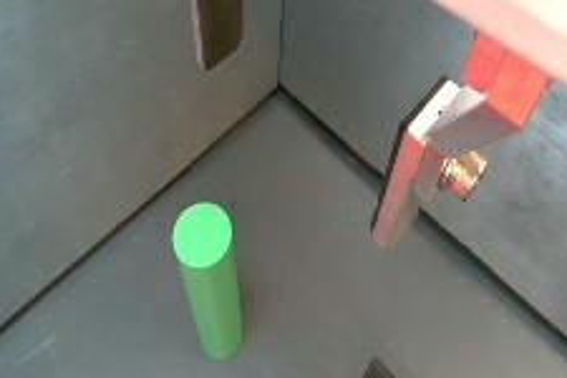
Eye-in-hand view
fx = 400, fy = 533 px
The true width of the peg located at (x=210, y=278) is 30 mm.
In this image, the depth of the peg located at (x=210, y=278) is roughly 216 mm.
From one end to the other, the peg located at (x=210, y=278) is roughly 101 mm.
